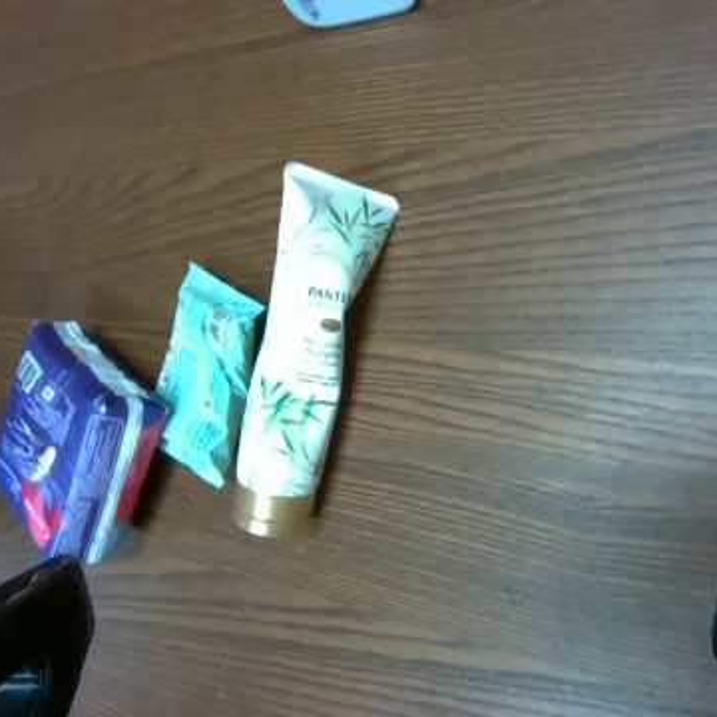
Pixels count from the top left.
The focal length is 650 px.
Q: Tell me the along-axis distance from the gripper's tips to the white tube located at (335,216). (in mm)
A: 294 mm
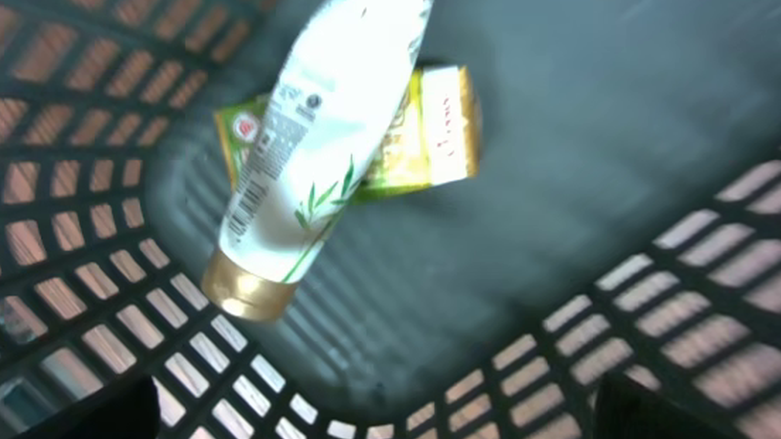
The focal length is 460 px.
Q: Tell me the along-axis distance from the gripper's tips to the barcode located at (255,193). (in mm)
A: 138 mm
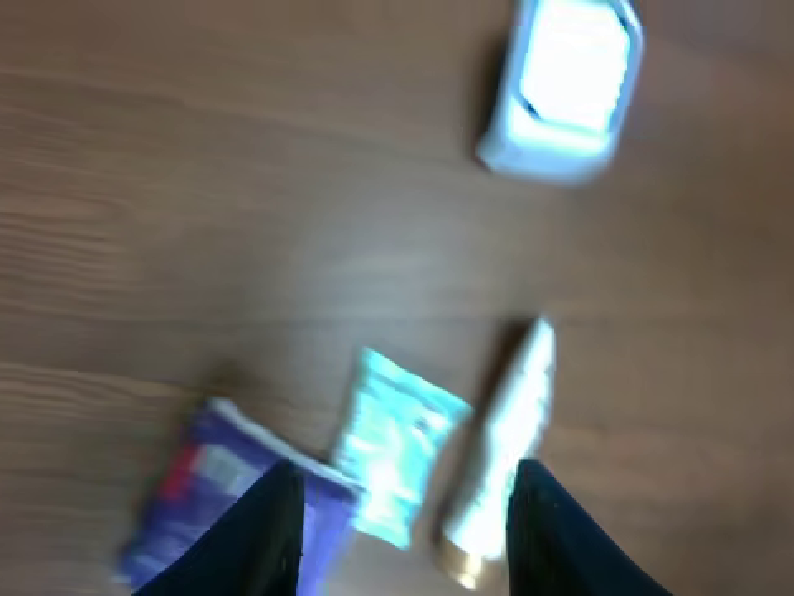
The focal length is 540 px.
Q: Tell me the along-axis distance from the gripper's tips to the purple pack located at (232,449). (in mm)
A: 199 mm
